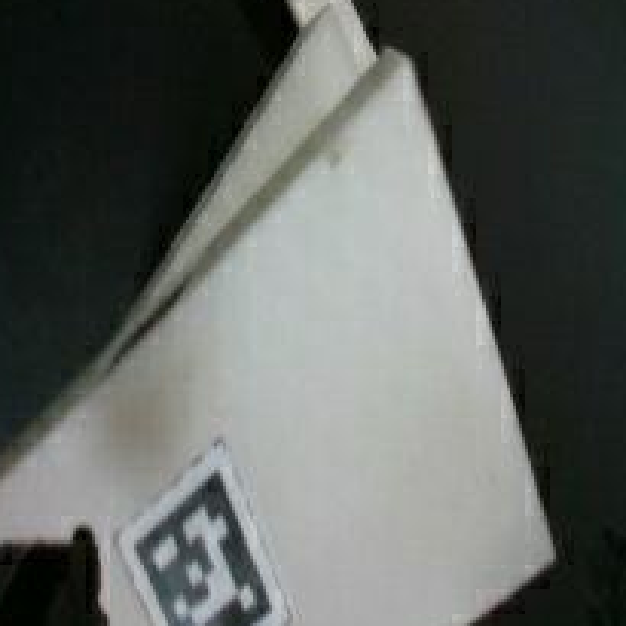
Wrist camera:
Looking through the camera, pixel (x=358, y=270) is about 3in away.
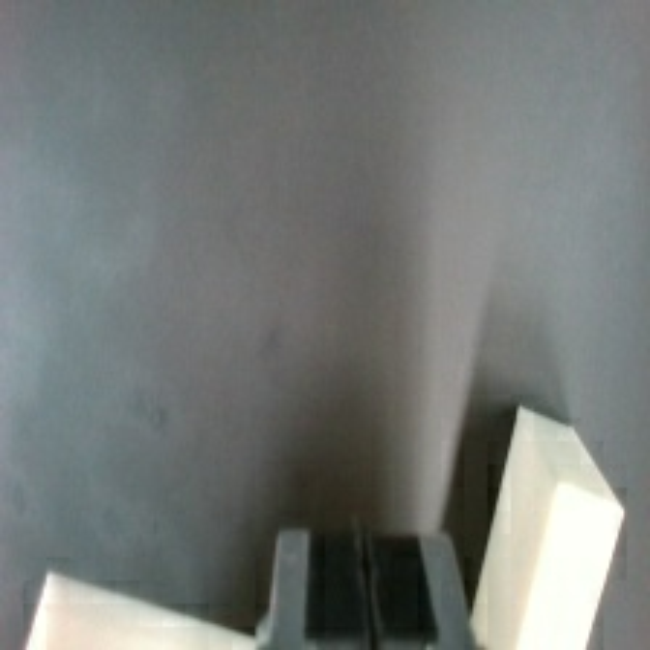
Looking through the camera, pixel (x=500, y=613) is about 6in away.
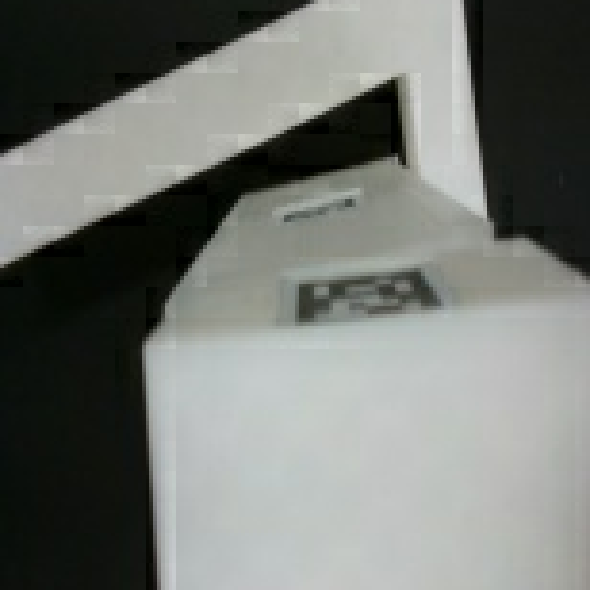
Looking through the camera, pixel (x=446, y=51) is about 8in away.
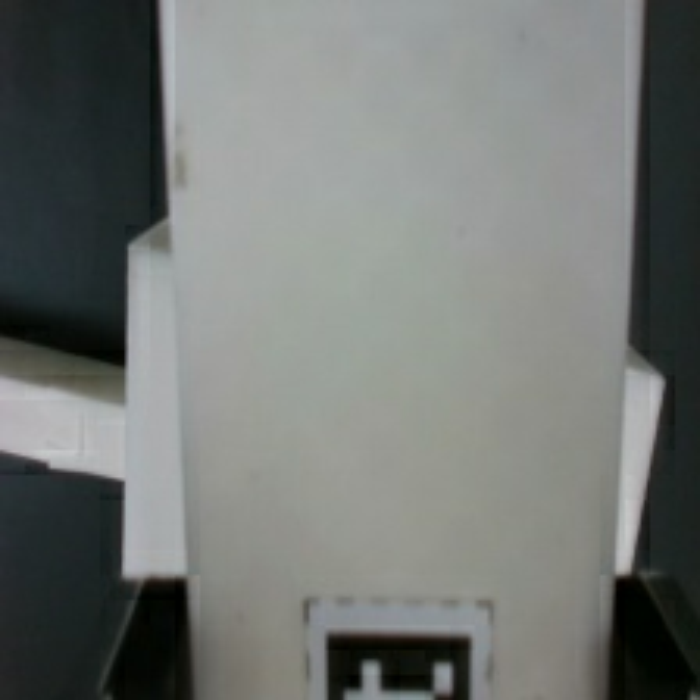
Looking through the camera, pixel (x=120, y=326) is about 10in away.
